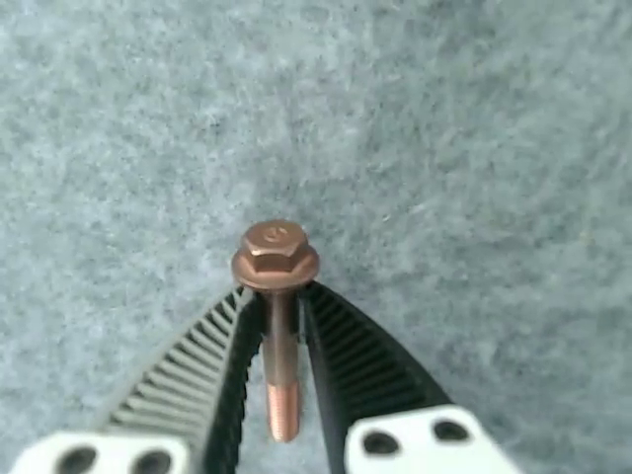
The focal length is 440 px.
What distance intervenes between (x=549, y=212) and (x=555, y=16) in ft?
0.172

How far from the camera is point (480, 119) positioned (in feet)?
0.408

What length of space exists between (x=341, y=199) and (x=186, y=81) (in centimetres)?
5.7

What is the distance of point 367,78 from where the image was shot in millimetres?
126

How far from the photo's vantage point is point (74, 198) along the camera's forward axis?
0.137 meters

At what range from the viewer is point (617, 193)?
0.125m

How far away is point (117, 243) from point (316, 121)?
2.81 inches

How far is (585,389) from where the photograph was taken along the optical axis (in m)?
0.137

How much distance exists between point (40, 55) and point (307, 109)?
0.264ft

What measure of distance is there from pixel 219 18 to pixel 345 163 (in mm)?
54

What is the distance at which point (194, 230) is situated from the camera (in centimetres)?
13.6

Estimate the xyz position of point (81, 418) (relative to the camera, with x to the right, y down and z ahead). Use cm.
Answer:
(-7.7, 5.9, 14.8)

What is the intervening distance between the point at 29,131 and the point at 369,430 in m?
0.130

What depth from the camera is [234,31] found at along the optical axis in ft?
0.416

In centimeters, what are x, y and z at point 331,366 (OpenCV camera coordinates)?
(0.4, 2.7, 9.5)

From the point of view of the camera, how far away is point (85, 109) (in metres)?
0.133

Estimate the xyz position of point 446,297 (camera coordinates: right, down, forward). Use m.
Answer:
(0.040, 0.017, 0.134)

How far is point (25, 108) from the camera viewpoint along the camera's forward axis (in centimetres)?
13.5
